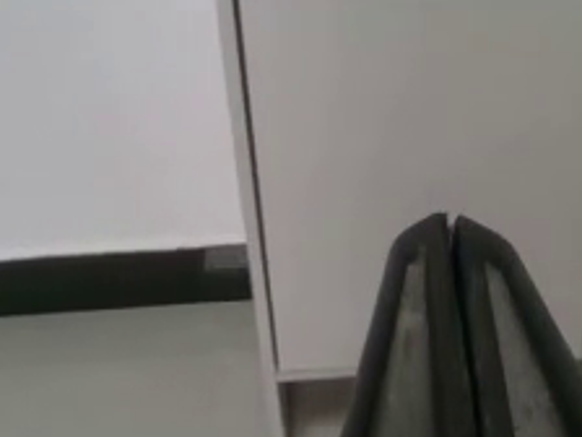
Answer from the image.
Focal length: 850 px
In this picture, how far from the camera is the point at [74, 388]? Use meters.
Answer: 0.802
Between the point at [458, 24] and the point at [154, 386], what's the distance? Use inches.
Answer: 18.9
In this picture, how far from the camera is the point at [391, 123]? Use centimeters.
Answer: 48.6
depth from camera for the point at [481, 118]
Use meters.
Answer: 0.487
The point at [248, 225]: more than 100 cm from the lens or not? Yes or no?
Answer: No.
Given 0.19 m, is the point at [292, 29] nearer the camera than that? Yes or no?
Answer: No.
